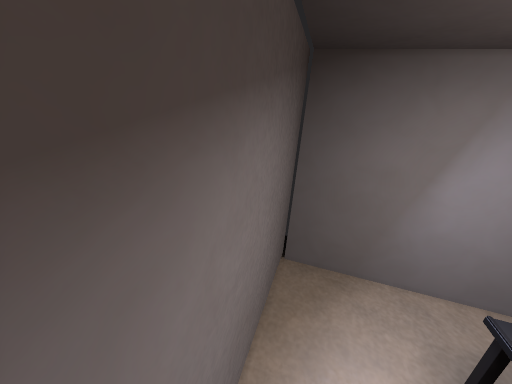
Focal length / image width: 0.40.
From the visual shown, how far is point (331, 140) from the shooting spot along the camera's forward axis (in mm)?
2335

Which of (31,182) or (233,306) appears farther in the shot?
(233,306)

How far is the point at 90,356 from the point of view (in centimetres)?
36.0

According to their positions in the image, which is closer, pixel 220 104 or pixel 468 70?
pixel 220 104

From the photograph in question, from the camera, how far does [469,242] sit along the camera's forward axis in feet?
7.386

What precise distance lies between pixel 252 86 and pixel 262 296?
1826 millimetres

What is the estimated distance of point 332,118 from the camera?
2.263m

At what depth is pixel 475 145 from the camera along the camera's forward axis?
1.980m

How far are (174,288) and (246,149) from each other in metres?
0.577

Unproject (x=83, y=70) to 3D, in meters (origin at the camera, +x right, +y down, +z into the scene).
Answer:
(-0.219, -0.154, 0.277)

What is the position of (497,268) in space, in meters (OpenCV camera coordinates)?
(2.486, 0.788, 2.251)

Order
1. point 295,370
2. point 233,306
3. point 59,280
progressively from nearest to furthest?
point 59,280
point 233,306
point 295,370

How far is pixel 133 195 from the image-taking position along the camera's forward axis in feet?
1.273

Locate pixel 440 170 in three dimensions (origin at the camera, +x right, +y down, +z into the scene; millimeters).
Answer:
(1792, -209, 2124)

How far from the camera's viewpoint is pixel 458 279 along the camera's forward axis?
240.3 centimetres

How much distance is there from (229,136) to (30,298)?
0.592 meters

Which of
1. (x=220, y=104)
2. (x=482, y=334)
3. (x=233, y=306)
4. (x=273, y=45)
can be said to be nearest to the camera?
(x=220, y=104)

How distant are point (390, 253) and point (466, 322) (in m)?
0.924

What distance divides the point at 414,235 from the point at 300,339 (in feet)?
5.377

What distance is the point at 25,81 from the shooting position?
227mm

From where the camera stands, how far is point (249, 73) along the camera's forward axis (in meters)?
0.803

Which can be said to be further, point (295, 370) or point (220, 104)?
point (295, 370)

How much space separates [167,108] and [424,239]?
287.4 centimetres
